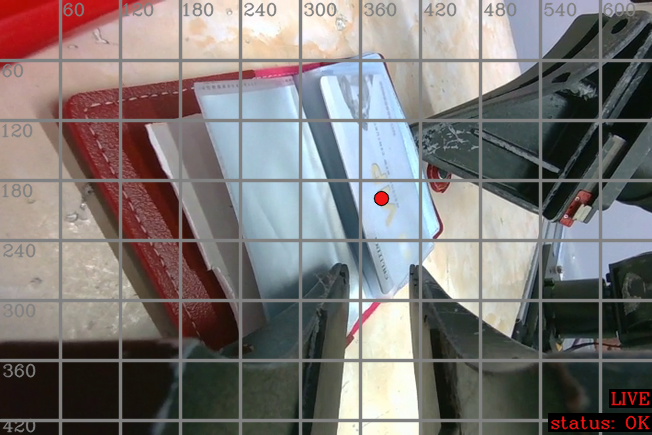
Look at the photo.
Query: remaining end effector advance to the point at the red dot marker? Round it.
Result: Depth-wise, along the approach, the point at the red dot marker lies in front of the fingers by 3 cm.
